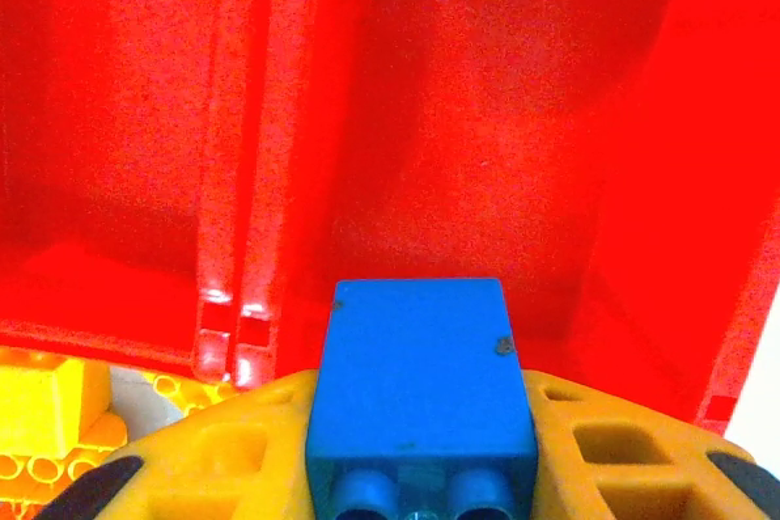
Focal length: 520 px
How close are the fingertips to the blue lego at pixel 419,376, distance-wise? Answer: 0.018 m.
